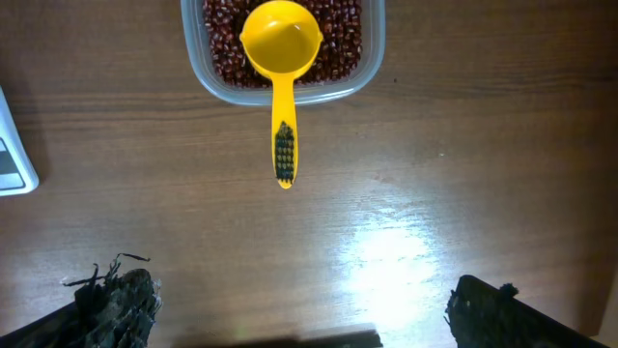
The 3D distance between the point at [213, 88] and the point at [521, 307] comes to 9.7 in.
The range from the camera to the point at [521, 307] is 2.8 in.
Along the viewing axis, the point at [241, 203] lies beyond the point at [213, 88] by 4.2 in.
